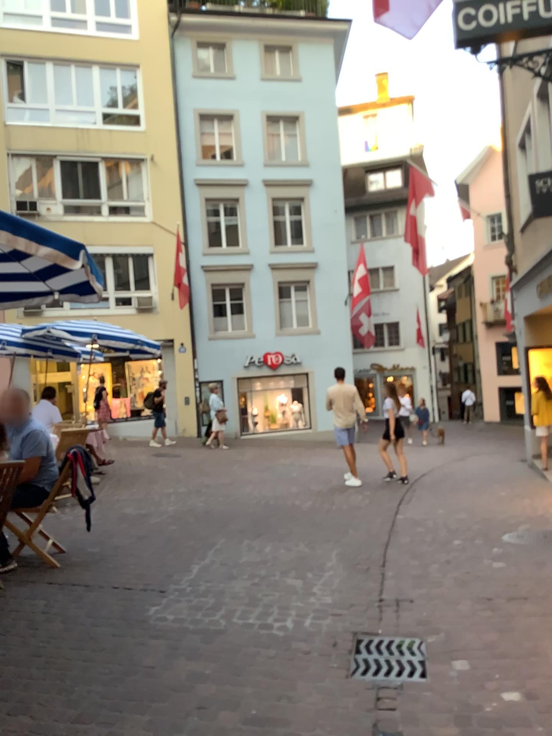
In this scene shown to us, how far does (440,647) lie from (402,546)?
66.7 inches

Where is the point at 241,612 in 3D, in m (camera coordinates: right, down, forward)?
(-0.20, 1.50, 3.60)

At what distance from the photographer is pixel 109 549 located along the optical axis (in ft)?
15.9

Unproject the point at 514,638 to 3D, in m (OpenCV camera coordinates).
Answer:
(1.24, 1.44, 3.12)

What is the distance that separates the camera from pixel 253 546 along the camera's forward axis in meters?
4.89

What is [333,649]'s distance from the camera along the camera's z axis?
312 cm

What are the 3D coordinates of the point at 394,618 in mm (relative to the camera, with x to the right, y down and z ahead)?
(689, 1492, 3496)

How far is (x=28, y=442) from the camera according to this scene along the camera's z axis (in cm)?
455

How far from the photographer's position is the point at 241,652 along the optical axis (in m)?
3.09

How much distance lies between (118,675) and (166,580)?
129cm

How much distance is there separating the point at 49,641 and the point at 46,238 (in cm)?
211

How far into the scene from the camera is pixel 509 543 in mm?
4637

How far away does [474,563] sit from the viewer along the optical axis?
429 centimetres

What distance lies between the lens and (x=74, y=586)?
158 inches

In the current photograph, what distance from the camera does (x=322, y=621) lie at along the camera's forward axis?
3.48 meters
